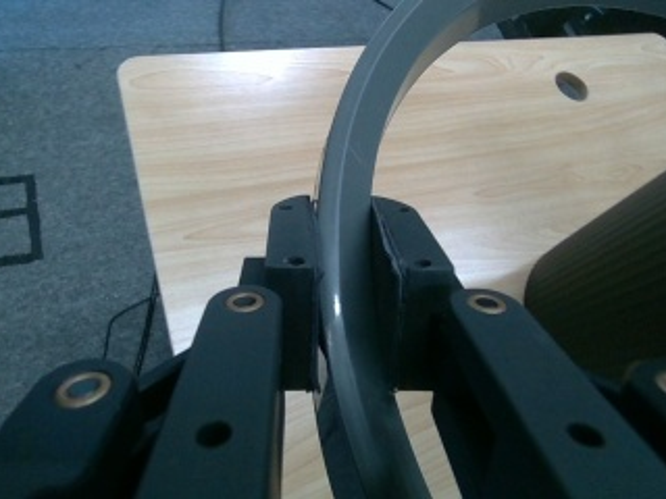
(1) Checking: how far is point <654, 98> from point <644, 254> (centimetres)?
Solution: I'd say 45.2 cm.
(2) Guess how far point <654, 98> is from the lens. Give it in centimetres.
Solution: About 64.3 cm.
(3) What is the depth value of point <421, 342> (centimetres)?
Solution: That's 8.4 cm.
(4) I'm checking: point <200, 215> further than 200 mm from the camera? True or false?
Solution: true
